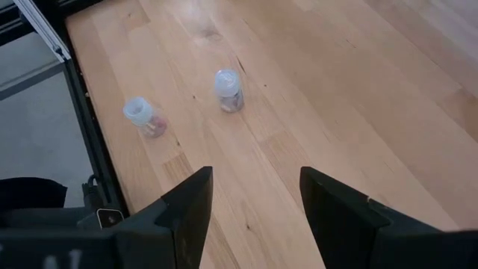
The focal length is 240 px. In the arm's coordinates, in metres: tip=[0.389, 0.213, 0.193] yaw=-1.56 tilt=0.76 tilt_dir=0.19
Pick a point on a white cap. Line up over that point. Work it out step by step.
White cap: pixel (138, 111)
Where the gripper would land: (276, 212)
Gap right in the picture ≈ -0.161 m
Gap up in the picture ≈ 0.115 m
Picture right, in the arm's axes = (cos(yaw), sin(yaw)) = (cos(-1.56), sin(-1.56)) = (0.011, -1.000)
Picture up, in the arm's axes = (-sin(yaw), cos(yaw)) = (1.000, 0.011)
Move = gap right × picture right + gap up × picture up = -0.161 × (0.011, -1.000) + 0.115 × (1.000, 0.011) = (0.113, 0.162) m
Target = tip + move = (0.389, 0.213) + (0.113, 0.162) = (0.502, 0.375) m
Length of the move = √(0.113² + 0.162²) = 0.198 m
Lined up before moving (within 0.02 m)? 0.198 ≥ 0.02, so no
